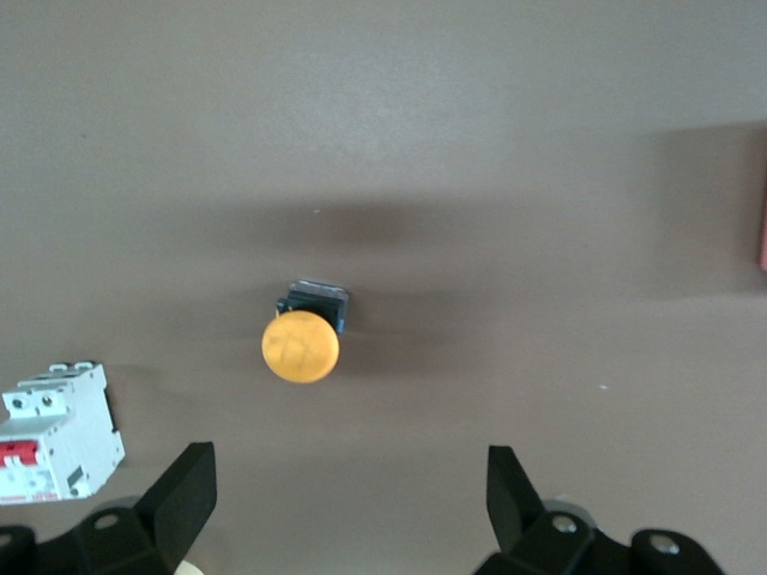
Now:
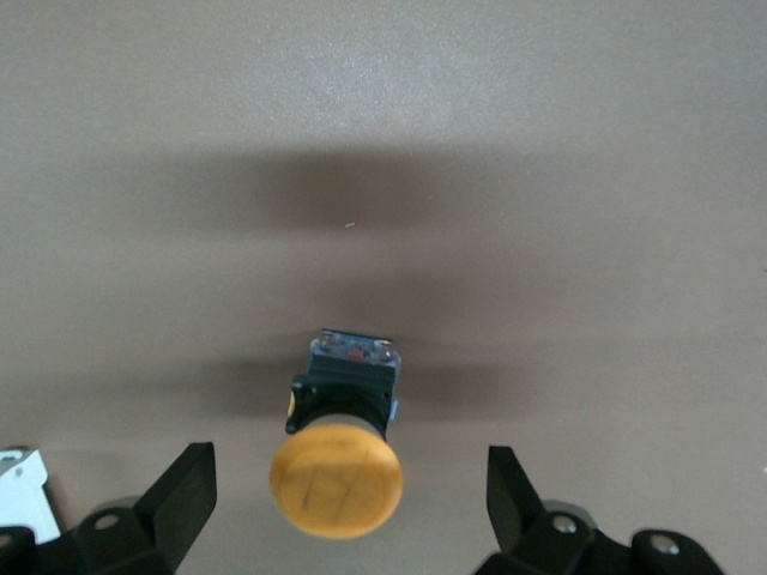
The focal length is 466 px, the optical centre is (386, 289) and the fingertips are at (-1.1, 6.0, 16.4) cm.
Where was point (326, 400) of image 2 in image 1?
[298, 309]
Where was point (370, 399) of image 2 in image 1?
[326, 312]
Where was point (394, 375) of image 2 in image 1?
[344, 303]
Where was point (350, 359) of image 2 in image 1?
[315, 294]
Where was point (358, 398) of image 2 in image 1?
[317, 310]
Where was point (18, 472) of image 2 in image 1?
[91, 375]
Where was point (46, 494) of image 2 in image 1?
[105, 396]
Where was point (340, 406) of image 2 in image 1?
[306, 310]
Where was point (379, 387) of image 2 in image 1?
[332, 307]
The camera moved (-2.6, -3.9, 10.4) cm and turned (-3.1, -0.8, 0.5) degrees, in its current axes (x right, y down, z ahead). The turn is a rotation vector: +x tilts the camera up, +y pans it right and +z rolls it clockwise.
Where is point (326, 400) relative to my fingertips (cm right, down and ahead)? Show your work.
Match in image 1: (298, 309)
Lens distortion: small
Without the rotation = (298, 309) rotated by (3.1, 0.8, -0.5) degrees = (305, 284)
Parallax in y = 284 - 400 = -116 px
Pixels from centre = 284 - 289 = -5 px
Depth = (focal length * move down - pixels from centre * move ahead) / parallax = (466 * (-3.9) - (-5) * 10.4) / (-116) = (-1817.4 - (-52)) / (-116) = -1765.4 / (-116) = 15.2 cm
Right of the camera = (x - centre x) * depth / focal length = (326 - 386) * 15.2 / 466 = -2.0 cm
Down from the camera = (y - centre y) * depth / focal length = (400 - 289) * 15.2 / 466 = 3.6 cm
From the fingertips = (right, down, depth) - fingertips = (-2.0, 3.6, 15.2) - (-1.1, 6.0, 16.4) = (-0.9, -2.4, -1.2) cm
Between the fingers? no
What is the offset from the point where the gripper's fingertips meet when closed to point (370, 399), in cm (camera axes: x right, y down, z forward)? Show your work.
Match in image 1: (326, 312)
Lens distortion: small
Without the rotation = (326, 312) rotated by (3.1, 0.8, -0.5) degrees = (333, 287)
Parallax in y = 287 - 399 = -112 px
Pixels from centre = 287 - 289 = -2 px
Depth = (focal length * move down - pixels from centre * move ahead) / parallax = (466 * (-3.9) - (-2) * 10.4) / (-112) = (-1817.4 - (-20.8)) / (-112) = -1796.6 / (-112) = 16.0 cm
Right of the camera = (x - centre x) * depth / focal length = (370 - 386) * 16.0 / 466 = -0.5 cm
Down from the camera = (y - centre y) * depth / focal length = (399 - 289) * 16.0 / 466 = 3.8 cm
From the fingertips = (right, down, depth) - fingertips = (-0.5, 3.8, 16.0) - (-1.1, 6.0, 16.4) = (0.6, -2.2, -0.4) cm
Between the fingers? no
